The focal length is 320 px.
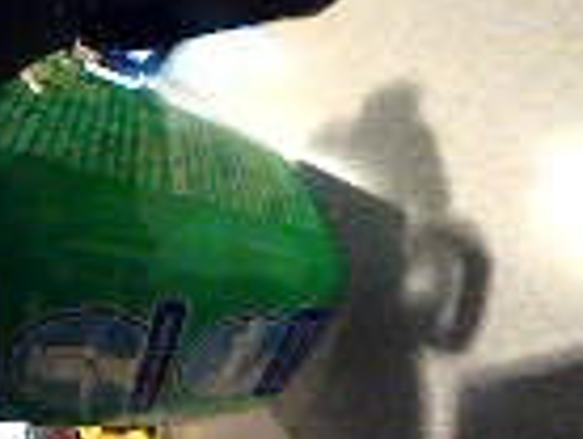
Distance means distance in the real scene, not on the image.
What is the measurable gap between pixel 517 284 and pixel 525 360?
0.016m

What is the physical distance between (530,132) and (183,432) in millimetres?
194

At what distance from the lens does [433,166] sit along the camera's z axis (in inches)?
3.09

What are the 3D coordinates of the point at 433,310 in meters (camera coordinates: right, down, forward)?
(0.033, 0.022, 0.069)

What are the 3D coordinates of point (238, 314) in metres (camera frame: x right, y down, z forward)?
(-0.012, 0.020, 0.066)

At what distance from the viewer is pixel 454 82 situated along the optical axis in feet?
0.260

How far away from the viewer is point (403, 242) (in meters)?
0.080

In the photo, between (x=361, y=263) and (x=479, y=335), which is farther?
(x=361, y=263)

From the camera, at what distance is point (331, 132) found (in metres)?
0.113

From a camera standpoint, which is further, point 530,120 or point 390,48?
point 390,48

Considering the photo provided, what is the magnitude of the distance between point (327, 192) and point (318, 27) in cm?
9.3

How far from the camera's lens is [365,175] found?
0.096 meters

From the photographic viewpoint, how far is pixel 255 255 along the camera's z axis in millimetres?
68

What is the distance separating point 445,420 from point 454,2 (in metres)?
0.127

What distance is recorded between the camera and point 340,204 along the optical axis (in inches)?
3.87

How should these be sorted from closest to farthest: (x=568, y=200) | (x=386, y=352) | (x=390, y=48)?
(x=568, y=200)
(x=386, y=352)
(x=390, y=48)

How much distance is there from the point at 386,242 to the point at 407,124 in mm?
36

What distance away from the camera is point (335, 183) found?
0.330ft

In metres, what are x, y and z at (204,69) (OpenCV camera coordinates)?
(-0.072, -0.118, 0.242)

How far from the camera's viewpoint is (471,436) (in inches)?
2.09

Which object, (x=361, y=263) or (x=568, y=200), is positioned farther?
(x=361, y=263)

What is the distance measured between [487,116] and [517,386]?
6.6 cm

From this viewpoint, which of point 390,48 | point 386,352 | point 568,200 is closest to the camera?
point 568,200
